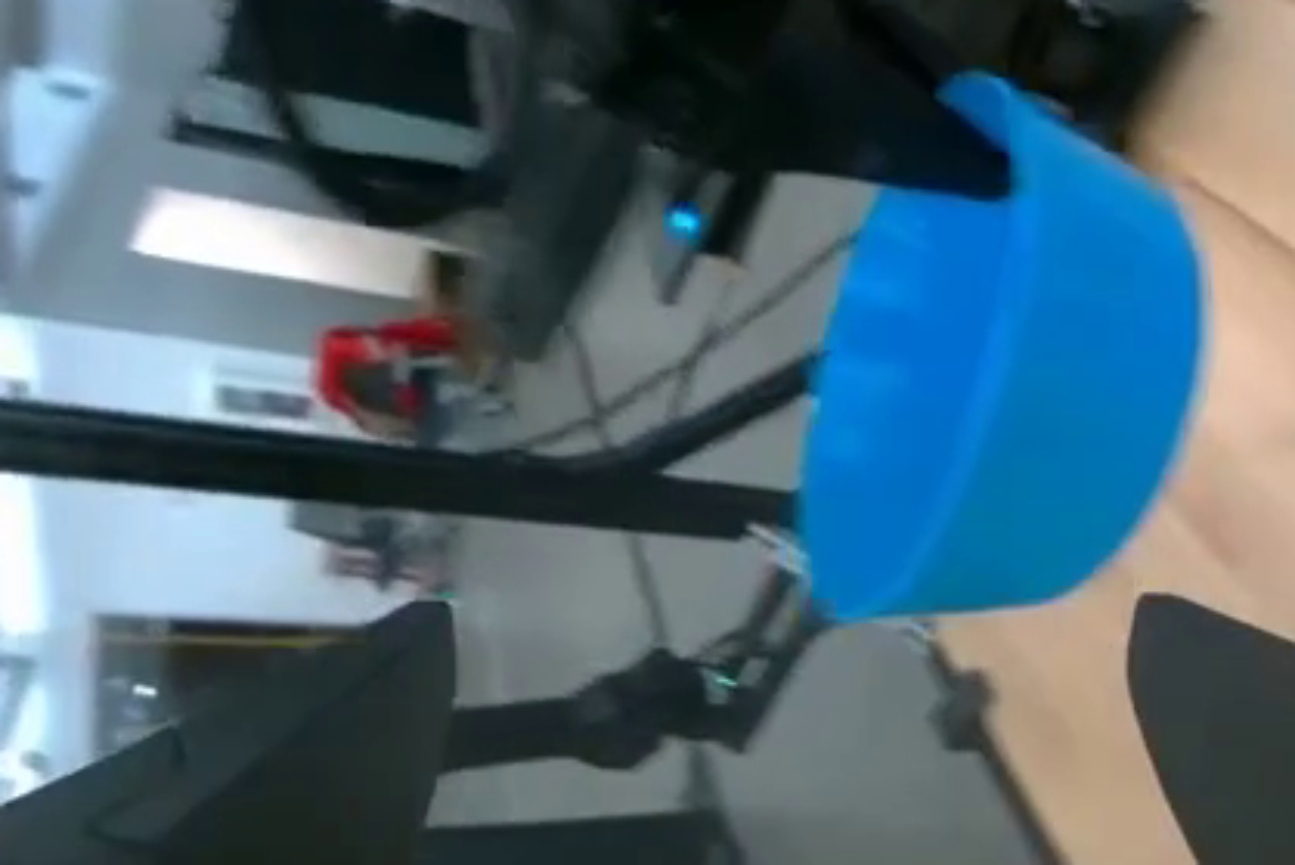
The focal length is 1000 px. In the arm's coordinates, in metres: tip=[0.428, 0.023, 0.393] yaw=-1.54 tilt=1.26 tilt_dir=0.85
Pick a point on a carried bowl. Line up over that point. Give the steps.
Carried bowl: pixel (1008, 354)
Spot straight below the gripper: right of the picture
Offset right in the picture: about -0.020 m
Offset up in the picture: about 0.055 m
Picture right, in the arm's axes = (cos(yaw), sin(yaw)) = (cos(-1.54), sin(-1.54)) = (0.031, -1.000)
Picture up, in the arm's axes = (-sin(yaw), cos(yaw)) = (1.000, 0.031)
Move = offset right * picture right + offset up * picture up = -0.020 * (0.031, -1.000) + 0.055 * (1.000, 0.031) = (0.054, 0.022) m
Goal = tip + move = (0.428, 0.023) + (0.054, 0.022) = (0.482, 0.045) m
Distance to move = sqrt(0.054^2 + 0.022^2) = 0.058 m
Already lined up (within 0.02 m)? 0.058 >= 0.02, so no
